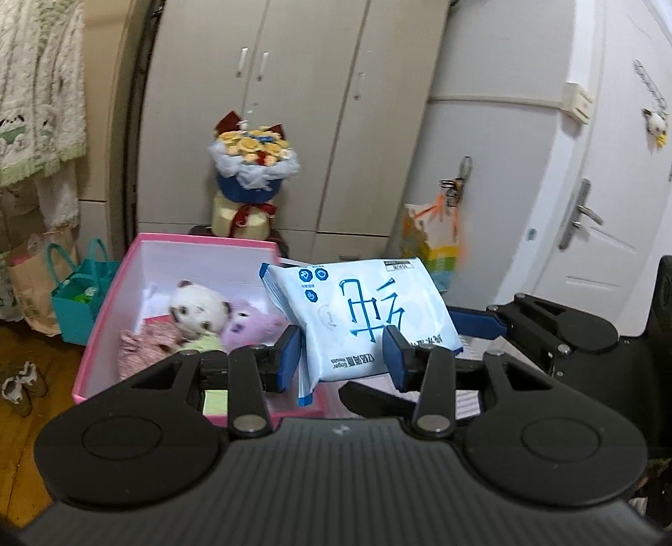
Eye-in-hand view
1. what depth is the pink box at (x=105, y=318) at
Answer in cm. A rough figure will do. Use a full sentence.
The range from the camera to the pink box at (x=105, y=318) is 24 cm.
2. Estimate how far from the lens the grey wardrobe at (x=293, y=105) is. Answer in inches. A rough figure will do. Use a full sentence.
The grey wardrobe at (x=293, y=105) sits 39 in from the camera.
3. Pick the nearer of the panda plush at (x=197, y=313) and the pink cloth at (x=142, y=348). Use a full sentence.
Between the panda plush at (x=197, y=313) and the pink cloth at (x=142, y=348), the one more in the foreground is the pink cloth.
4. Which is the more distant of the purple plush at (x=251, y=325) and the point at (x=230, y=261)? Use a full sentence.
When the purple plush at (x=251, y=325) and the point at (x=230, y=261) are compared by camera distance, the farther is the point at (x=230, y=261).
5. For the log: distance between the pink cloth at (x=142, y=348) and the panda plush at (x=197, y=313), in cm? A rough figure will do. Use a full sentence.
The segment joining the pink cloth at (x=142, y=348) and the panda plush at (x=197, y=313) has a length of 8 cm.
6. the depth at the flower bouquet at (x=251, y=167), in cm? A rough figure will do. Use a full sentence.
The flower bouquet at (x=251, y=167) has a depth from the camera of 78 cm.
